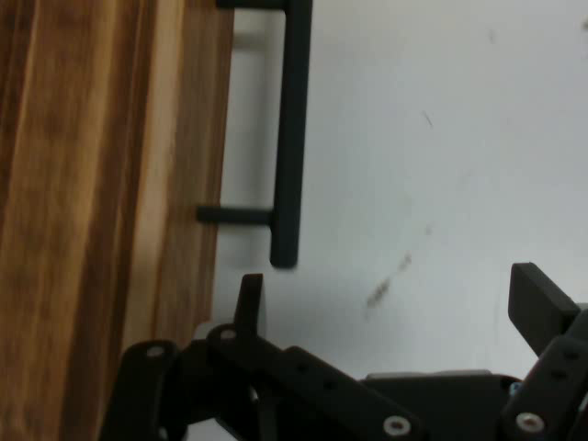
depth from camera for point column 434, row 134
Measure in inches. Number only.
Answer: 14.1
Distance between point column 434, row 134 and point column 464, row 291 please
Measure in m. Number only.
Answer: 0.101
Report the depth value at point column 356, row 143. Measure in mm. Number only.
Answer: 361
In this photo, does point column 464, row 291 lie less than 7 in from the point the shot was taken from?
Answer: No
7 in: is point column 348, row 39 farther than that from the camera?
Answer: Yes
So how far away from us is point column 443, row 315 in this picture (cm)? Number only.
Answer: 33.7
